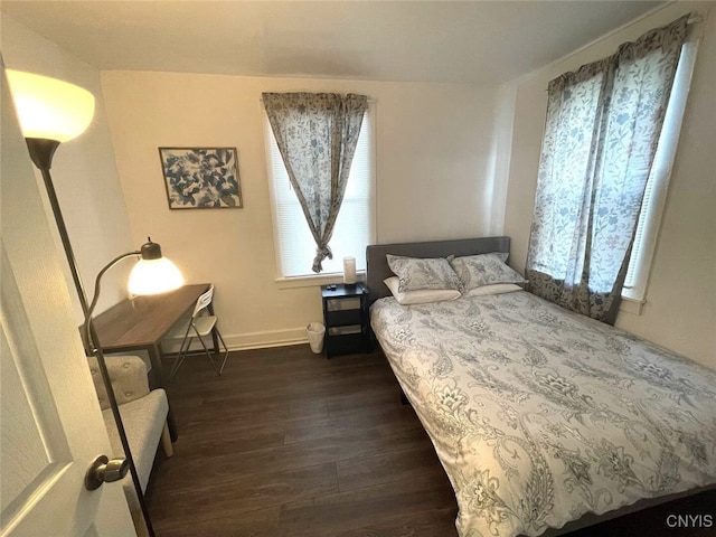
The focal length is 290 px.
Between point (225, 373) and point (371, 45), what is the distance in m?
2.83

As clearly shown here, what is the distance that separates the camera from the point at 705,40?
1.53 m

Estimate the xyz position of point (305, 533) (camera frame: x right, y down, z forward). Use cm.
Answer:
(-24, 124, 136)

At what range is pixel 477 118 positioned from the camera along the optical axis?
2889 millimetres

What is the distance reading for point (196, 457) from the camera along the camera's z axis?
1.77 metres

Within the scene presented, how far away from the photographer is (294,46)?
201 cm

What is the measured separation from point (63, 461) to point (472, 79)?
3441 mm

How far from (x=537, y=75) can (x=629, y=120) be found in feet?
3.44

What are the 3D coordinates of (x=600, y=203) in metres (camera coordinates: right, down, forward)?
(1.68, -0.45, 2.02)

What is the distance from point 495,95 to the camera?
287cm

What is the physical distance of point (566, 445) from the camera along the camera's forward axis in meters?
1.09

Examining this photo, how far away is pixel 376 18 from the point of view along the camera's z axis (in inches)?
66.8

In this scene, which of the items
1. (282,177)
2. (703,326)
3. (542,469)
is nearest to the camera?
(542,469)

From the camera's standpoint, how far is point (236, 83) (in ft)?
8.04

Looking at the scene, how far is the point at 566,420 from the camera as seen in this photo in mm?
1187

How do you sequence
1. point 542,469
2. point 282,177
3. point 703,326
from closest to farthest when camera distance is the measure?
1. point 542,469
2. point 703,326
3. point 282,177

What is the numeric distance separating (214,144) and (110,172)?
2.70 feet

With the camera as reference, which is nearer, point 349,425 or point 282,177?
point 349,425

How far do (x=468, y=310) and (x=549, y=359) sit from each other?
0.76 metres

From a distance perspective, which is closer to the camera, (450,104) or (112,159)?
(112,159)

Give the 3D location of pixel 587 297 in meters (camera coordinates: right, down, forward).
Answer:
(1.69, 0.21, 2.14)

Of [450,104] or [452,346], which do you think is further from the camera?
[450,104]

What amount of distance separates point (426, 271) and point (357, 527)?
1855mm
